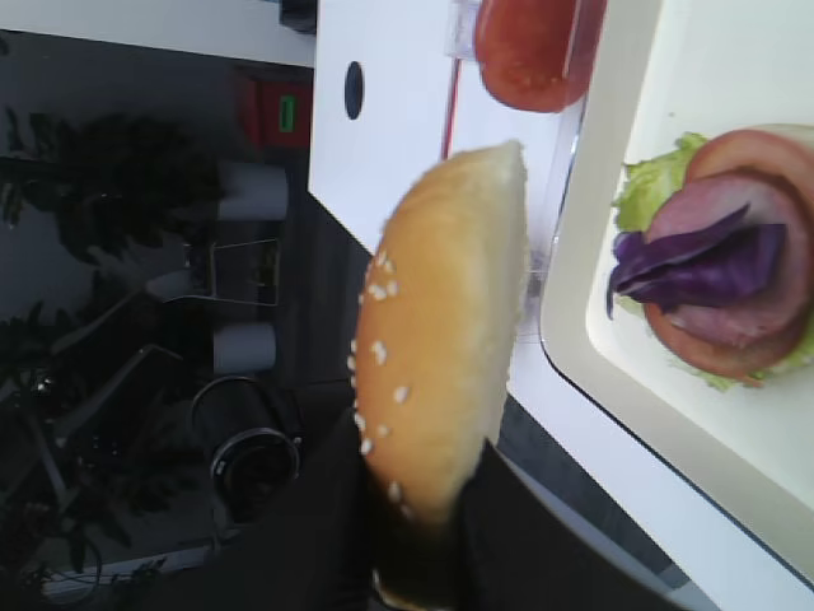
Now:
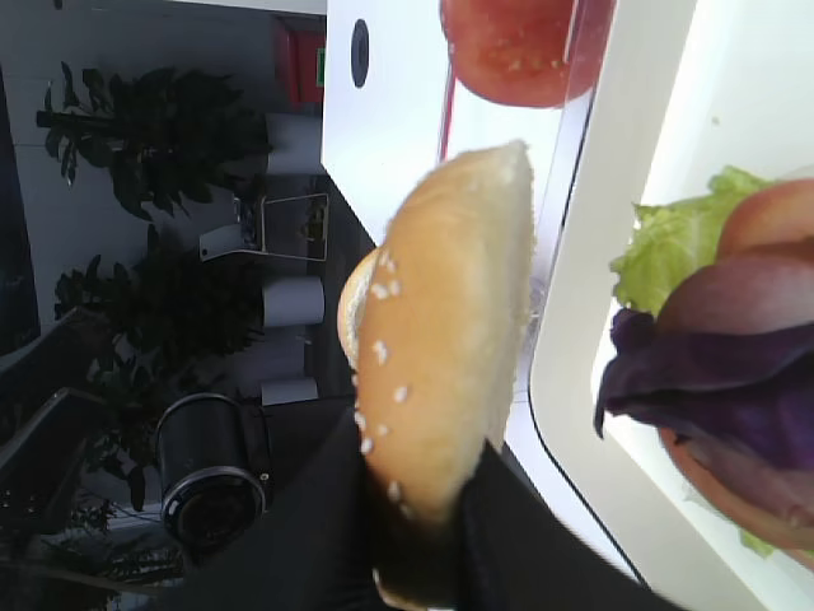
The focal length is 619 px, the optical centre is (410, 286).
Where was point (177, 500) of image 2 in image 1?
[224, 460]
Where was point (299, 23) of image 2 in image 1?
[260, 73]
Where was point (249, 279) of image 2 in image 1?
[199, 324]
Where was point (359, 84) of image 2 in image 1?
[353, 116]
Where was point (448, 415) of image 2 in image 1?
moved
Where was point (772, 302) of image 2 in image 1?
[719, 205]
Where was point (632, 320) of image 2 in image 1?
[629, 237]
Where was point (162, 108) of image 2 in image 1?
[112, 154]
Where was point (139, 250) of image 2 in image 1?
[83, 296]
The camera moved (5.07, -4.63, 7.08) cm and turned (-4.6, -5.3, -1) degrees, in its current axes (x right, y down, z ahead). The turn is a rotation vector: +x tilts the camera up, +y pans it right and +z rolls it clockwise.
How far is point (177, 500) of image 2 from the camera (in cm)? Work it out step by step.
In image 1: (224, 460)
Lens distortion: small
Without the rotation = (224, 460) rotated by (4.6, 5.3, 1) degrees = (285, 401)
Disparity in x = 285 - 177 = 108 px
Pixels from centre = 285 - 410 = -125 px
Depth = (focal length * move right - pixels from centre * move ahead) / disparity = (619 * 5.07 - (-125) * 7.08) / 108 = (3138.33 - (-885)) / 108 = 4023.33 / 108 = 37.3 cm
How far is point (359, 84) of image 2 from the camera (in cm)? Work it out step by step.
In image 1: (353, 116)
Lens distortion: small
Without the rotation = (353, 116) rotated by (4.6, 5.3, 1) degrees = (413, 62)
Disparity in x = 413 - 359 = 54 px
Pixels from centre = 413 - 410 = 3 px
Depth = (focal length * move right - pixels from centre * move ahead) / disparity = (619 * 5.07 - 3 * 7.08) / 54 = (3138.33 - 21.24) / 54 = 3117.09 / 54 = 57.7 cm
